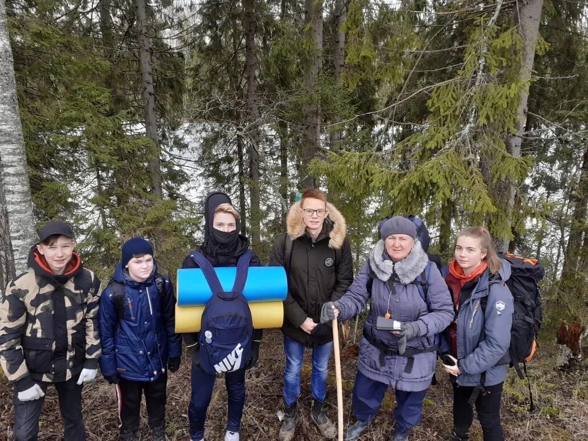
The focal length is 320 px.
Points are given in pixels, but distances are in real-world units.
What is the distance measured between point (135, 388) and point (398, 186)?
3579 mm

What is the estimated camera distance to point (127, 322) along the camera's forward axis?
9.31 feet

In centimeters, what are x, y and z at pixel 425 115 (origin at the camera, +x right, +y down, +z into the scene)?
(328, -263, 808)

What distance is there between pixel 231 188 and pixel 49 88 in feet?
20.5

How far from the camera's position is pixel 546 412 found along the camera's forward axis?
409cm

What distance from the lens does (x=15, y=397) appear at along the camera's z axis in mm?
2736

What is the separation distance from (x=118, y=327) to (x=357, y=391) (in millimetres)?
2397

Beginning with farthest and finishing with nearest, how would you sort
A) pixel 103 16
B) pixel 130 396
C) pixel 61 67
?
pixel 103 16, pixel 61 67, pixel 130 396

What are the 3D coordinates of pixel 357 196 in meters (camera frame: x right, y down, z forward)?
(0.98, -0.36, 4.99)

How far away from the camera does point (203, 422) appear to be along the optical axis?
3.15 metres

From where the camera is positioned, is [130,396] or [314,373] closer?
[130,396]

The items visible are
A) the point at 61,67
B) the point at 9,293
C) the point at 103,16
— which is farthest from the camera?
the point at 103,16

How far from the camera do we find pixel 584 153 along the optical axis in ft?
25.6

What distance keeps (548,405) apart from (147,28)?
10.2 meters

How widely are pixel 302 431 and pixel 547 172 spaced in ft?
38.1

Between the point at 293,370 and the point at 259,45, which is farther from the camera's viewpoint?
the point at 259,45

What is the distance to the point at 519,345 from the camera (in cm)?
286

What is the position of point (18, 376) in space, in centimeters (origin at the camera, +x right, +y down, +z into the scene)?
(-219, 125, 257)

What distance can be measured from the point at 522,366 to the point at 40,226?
30.2 ft

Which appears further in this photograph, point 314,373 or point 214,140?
point 214,140

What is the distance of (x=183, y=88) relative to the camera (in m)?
9.41

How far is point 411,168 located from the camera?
4.28 m

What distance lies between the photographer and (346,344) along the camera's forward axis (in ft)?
20.6
